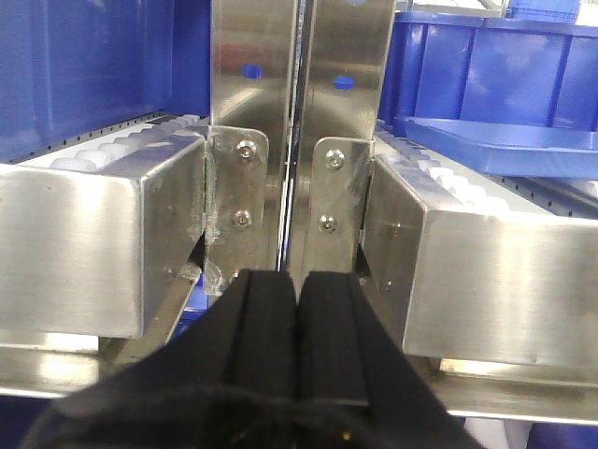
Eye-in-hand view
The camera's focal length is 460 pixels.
Q: What's the depth of the surface at column 541, row 318 in this frame?
A: 19.6 cm
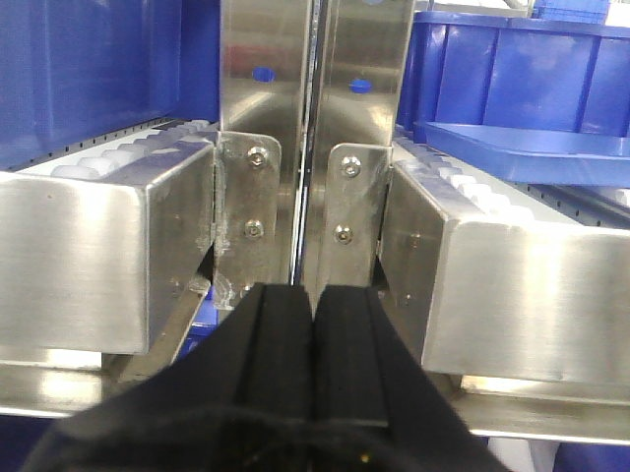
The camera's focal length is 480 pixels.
Q: What's the depth of the surface at column 565, row 136 in this frame?
A: 55.5 cm
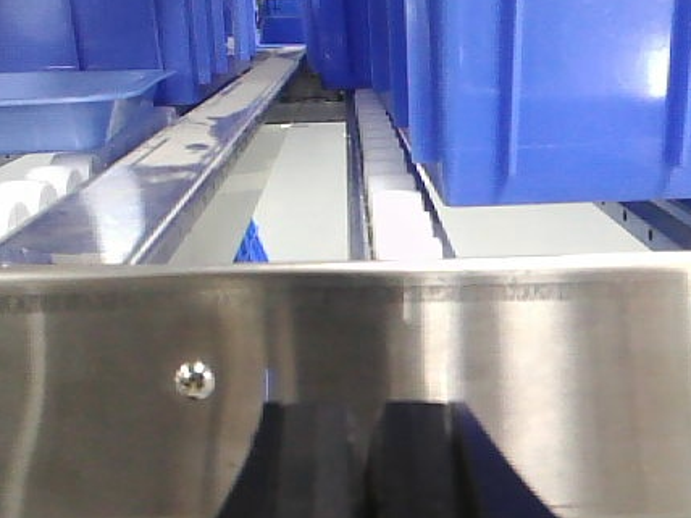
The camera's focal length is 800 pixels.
Q: What's the depth of the surface at column 108, row 70 in this frame?
A: 62.5 cm
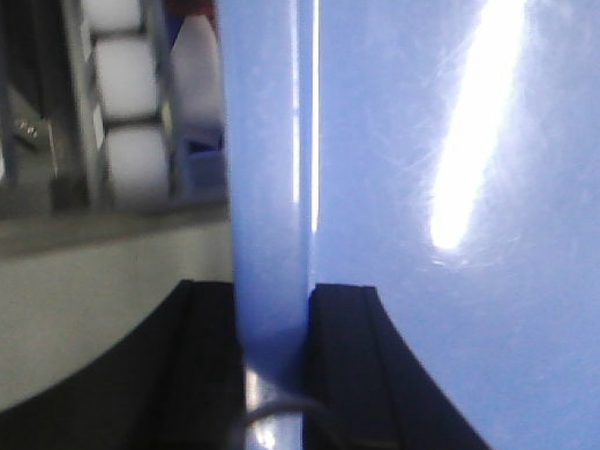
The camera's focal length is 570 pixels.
Q: What's the depth of the surface at column 429, row 349 in this frame?
A: 18.4 cm
